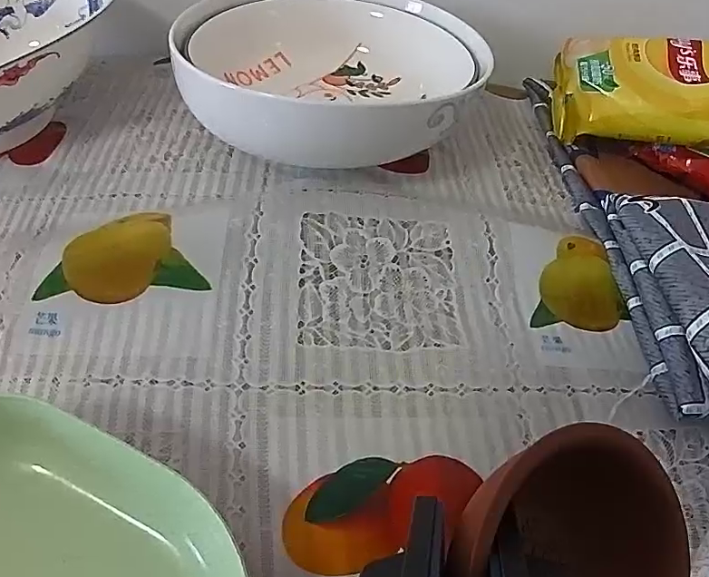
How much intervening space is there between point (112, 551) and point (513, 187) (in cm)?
30.0

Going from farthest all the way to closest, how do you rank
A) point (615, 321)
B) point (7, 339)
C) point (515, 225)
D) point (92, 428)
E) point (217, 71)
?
point (217, 71) > point (515, 225) > point (615, 321) > point (7, 339) > point (92, 428)

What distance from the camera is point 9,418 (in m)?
0.17

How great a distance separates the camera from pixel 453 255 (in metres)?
0.29

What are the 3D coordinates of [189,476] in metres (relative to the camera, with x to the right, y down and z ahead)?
(-0.065, 0.068, 0.197)

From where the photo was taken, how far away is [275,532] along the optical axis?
0.19 meters

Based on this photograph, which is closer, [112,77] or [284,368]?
[284,368]

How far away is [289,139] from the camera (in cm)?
27.7

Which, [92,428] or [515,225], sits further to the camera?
[515,225]

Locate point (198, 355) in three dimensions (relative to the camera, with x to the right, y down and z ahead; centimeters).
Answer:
(-6.8, 2.7, 23.4)

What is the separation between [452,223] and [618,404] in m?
0.13

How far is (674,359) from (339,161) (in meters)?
0.20

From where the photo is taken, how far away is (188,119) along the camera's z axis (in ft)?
1.15

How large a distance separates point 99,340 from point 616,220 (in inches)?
10.98

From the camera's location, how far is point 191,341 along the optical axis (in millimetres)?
238

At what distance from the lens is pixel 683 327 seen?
0.24m

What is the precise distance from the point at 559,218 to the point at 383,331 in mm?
152

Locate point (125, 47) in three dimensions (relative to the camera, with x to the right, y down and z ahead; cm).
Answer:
(-19.7, -20.3, 40.9)

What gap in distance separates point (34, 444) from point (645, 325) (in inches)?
11.31

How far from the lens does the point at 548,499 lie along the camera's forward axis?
0.12 meters

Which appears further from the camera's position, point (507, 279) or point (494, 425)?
point (507, 279)

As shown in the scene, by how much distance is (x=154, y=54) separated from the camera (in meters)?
0.41

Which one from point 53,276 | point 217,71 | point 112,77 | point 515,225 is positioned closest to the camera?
point 53,276
